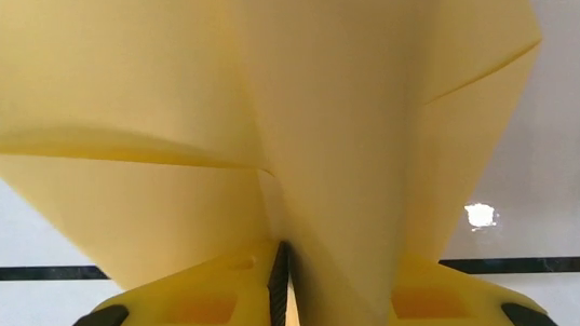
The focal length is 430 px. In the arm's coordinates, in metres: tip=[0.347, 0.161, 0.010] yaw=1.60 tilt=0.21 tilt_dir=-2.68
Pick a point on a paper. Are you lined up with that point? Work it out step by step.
Paper: pixel (169, 56)
Where the gripper would land: (311, 260)
Gap right in the picture ~ -0.025 m
Gap up in the picture ~ 0.047 m
Picture right, in the arm's axes = (cos(yaw), sin(yaw)) = (cos(1.60), sin(1.60)) = (-0.029, 1.000)
Picture up, in the arm's axes = (-sin(yaw), cos(yaw)) = (-1.000, -0.029)
Move = gap right * picture right + gap up * picture up = -0.025 * (-0.029, 1.000) + 0.047 * (-1.000, -0.029) = (-0.046, -0.026) m
Target = tip + move = (0.347, 0.161) + (-0.046, -0.026) = (0.301, 0.135) m
Distance to move = sqrt((-0.046)**2 + (-0.026)**2) = 0.053 m
Lined up (within 0.02 m)? 0.053 >= 0.02, so no
